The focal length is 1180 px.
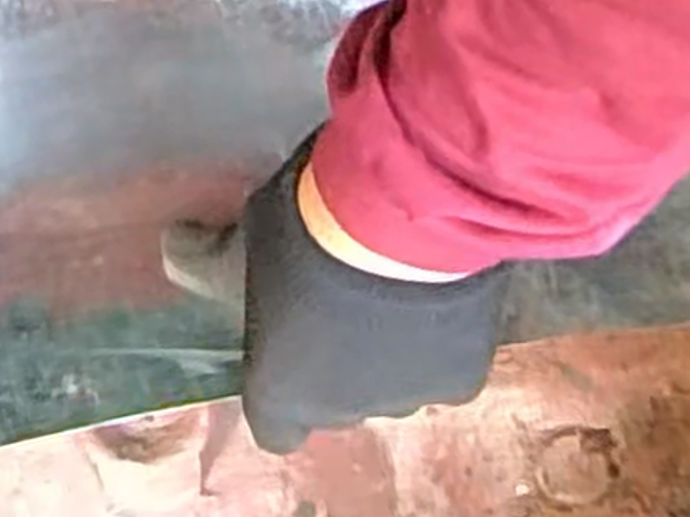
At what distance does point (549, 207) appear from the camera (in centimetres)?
33.3

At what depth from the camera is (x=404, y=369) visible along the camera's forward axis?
418 mm

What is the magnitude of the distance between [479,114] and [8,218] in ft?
0.858

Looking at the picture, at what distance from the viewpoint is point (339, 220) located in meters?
0.372

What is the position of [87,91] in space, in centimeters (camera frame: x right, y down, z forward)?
(-12.2, -7.8, 54.4)

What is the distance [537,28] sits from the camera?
286 millimetres

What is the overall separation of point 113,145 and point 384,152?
0.228m

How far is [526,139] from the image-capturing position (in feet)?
1.025

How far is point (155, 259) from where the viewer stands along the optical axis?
19.19 inches

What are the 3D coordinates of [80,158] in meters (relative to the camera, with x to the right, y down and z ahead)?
(-0.119, -0.045, 0.521)

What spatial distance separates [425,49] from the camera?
1.041ft

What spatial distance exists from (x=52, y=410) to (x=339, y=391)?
0.374 ft

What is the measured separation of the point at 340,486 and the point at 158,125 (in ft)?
0.598

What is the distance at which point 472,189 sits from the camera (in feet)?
1.072

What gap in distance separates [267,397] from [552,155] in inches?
6.06

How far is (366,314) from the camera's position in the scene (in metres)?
0.387

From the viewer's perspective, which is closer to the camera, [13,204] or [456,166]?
[456,166]

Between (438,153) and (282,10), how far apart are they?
0.885ft

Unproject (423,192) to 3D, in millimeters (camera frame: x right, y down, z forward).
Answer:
(21, -18, 329)
